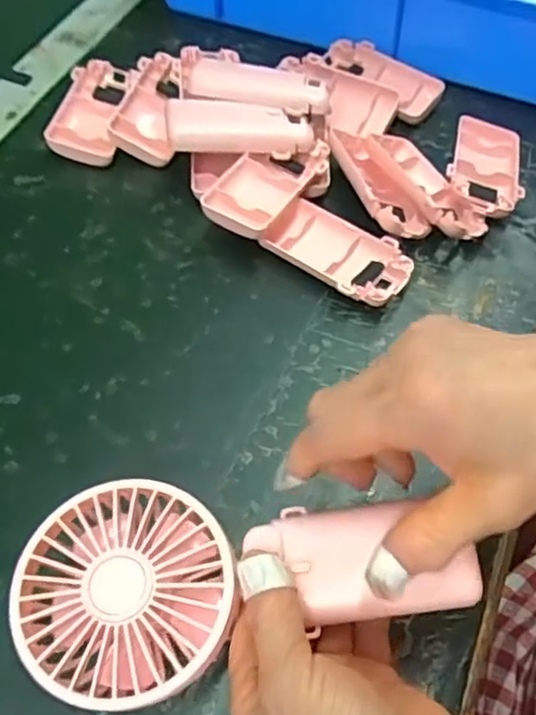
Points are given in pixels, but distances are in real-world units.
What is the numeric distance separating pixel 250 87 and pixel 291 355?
0.19 metres

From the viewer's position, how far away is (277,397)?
36.8 cm

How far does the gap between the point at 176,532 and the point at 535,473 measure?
5.59 inches

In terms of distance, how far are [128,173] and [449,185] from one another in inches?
8.56

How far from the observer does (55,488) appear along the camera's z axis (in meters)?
0.34

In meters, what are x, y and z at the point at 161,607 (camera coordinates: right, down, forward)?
(-0.041, 0.098, 0.252)

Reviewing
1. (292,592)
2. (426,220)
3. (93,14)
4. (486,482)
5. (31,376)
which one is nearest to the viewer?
(486,482)

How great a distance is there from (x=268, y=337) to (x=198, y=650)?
0.20 metres

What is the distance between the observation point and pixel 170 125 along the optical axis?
0.44 metres

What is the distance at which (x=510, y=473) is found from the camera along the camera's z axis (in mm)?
215

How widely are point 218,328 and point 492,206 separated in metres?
0.20

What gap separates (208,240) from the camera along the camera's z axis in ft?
1.43

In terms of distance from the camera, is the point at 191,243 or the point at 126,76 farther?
the point at 126,76

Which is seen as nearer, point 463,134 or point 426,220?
point 426,220

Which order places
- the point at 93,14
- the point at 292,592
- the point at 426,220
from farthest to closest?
the point at 93,14 > the point at 426,220 > the point at 292,592

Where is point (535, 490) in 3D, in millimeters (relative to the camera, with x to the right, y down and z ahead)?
(92, 46, 216)

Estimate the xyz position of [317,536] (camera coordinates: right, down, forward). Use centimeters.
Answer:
(2.1, 7.3, 25.9)

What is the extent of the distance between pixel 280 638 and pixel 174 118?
33.4 centimetres

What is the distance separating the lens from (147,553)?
262 millimetres

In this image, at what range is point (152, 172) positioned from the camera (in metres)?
0.47

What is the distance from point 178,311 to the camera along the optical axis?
0.40 meters

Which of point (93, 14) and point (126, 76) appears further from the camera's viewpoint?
point (93, 14)

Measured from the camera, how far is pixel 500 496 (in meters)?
0.22
